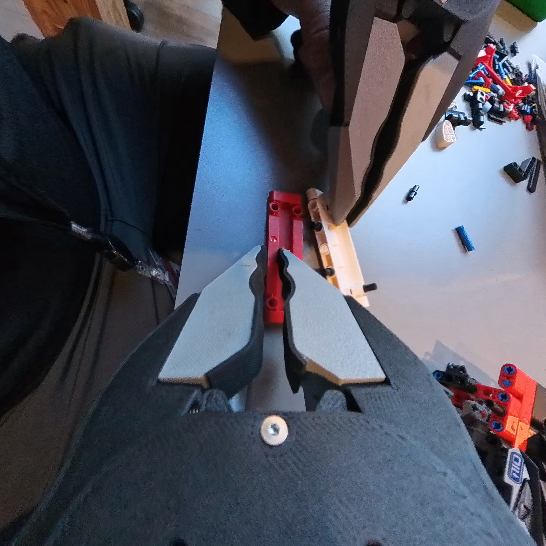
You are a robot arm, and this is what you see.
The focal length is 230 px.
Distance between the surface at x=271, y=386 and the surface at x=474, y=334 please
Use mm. 173mm.
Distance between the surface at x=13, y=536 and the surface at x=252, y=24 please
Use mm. 395mm.
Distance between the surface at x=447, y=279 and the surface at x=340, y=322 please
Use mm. 164mm.
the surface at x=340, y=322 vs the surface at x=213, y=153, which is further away The surface at x=213, y=153.
